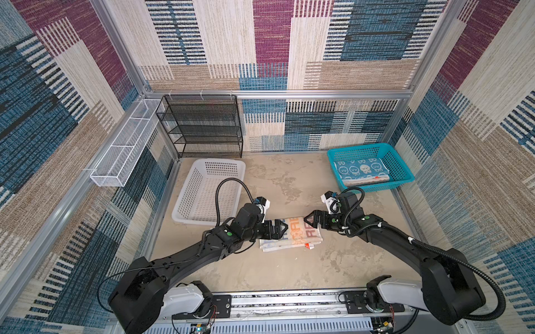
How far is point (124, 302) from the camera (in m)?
0.42
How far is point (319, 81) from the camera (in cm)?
94.0
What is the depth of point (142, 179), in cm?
93.8
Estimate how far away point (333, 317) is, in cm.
72.9
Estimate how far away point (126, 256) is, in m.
0.82
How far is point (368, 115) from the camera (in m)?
1.08
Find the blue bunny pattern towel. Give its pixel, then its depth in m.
(364, 170), 1.099 m
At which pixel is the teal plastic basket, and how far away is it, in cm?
(399, 173), 104.3 cm
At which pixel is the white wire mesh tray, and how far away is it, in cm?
(140, 125), 87.1 cm
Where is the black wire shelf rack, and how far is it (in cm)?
(198, 125), 111.9 cm
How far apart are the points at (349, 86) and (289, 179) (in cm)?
52.0
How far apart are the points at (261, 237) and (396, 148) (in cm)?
85.8
